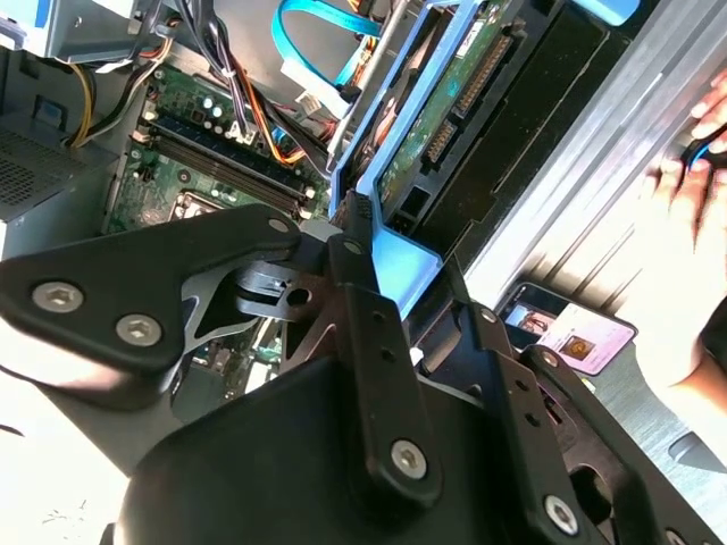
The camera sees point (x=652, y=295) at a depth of 18.4in.
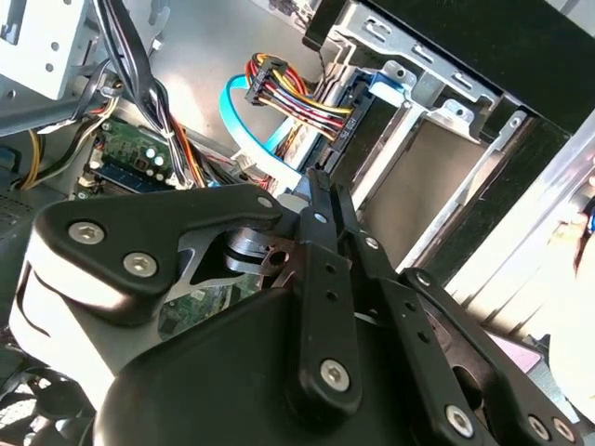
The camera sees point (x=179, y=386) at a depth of 2.3in.
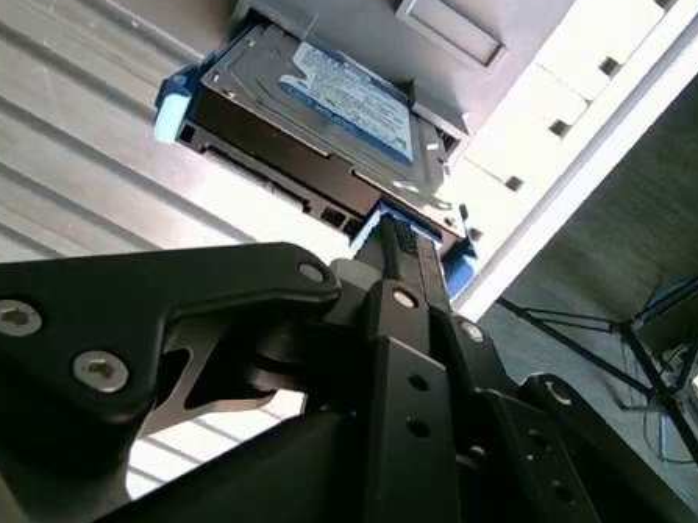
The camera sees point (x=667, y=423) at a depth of 57.9in.
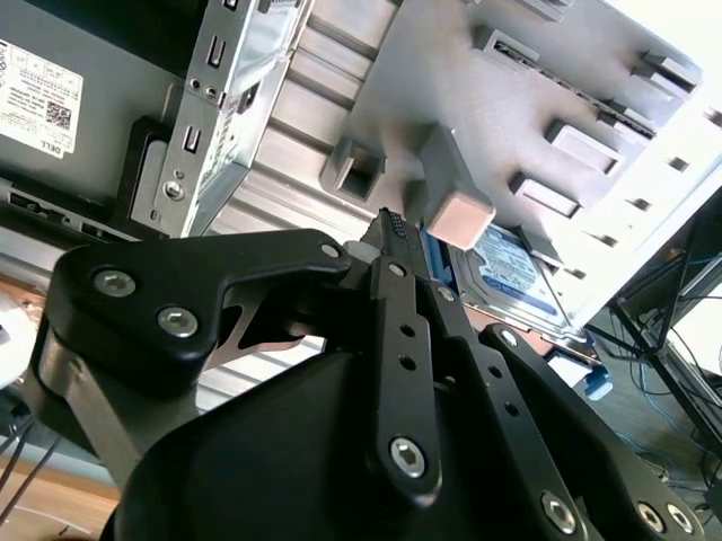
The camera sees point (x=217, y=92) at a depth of 6.9in.
